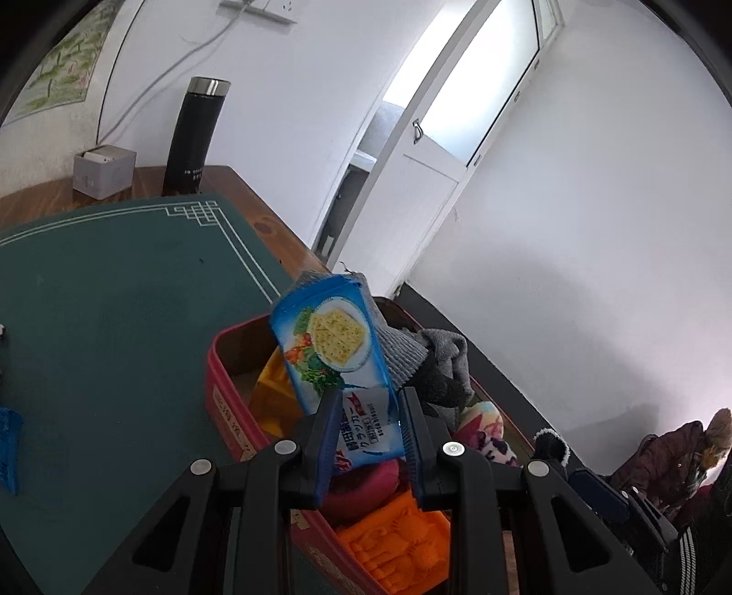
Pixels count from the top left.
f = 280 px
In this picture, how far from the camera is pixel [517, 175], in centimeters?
113.5 cm

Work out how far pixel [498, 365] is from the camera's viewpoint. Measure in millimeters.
1466 mm

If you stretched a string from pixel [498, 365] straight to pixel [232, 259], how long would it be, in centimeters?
150.3 cm

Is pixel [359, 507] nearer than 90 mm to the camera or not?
no

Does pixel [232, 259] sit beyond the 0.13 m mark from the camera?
yes

